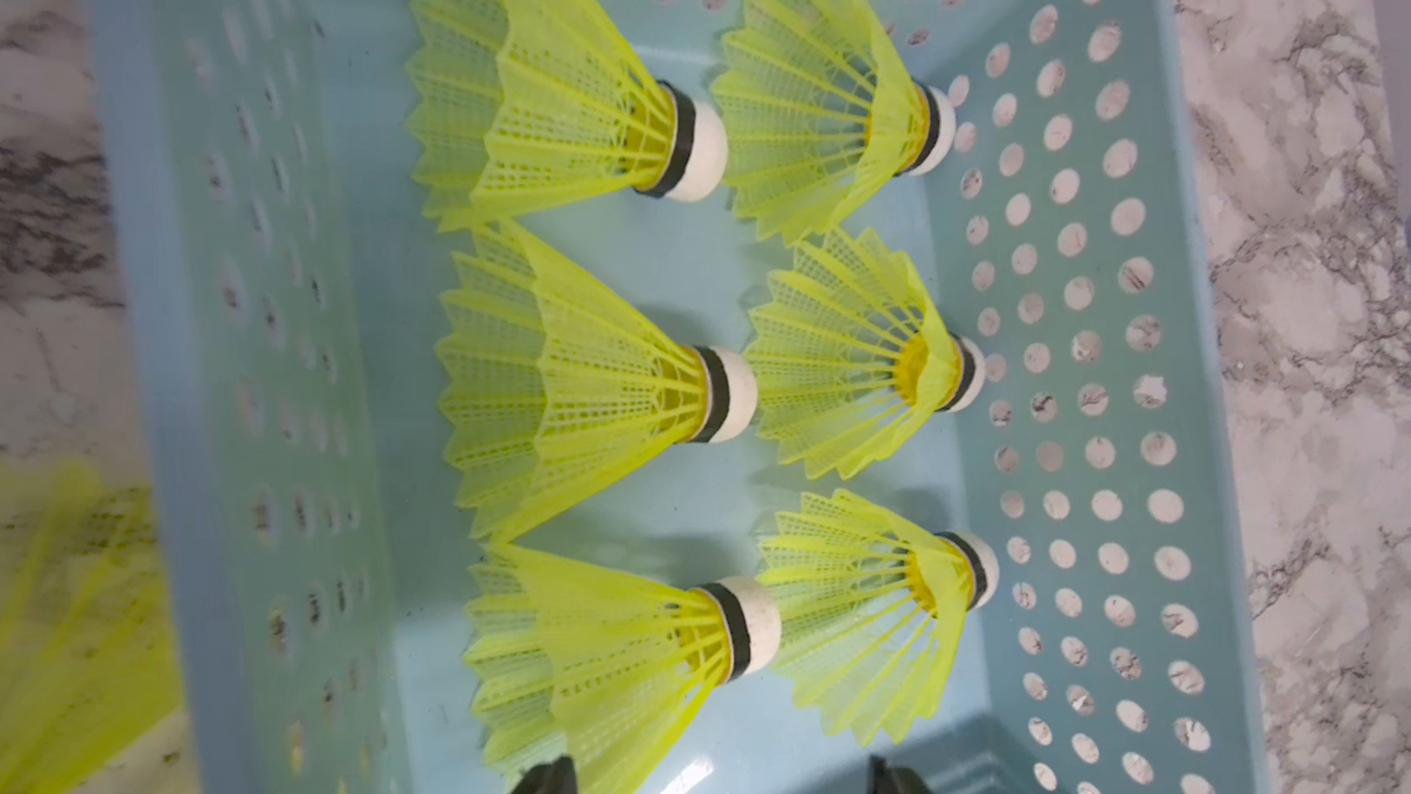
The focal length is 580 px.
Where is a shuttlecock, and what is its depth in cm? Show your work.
Location: (832, 124)
Edge pixels: (741, 28), (872, 195)
Span in the image = √((872 - 741)² + (195 - 28)²) = 212 px
True span ≈ 5.8 cm
Depth = focal length · true span / span in the image = 580 · 5.8 / 212 = 15.9 cm
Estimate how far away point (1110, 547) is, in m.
0.178
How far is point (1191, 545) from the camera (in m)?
0.159
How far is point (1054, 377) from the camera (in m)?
0.185
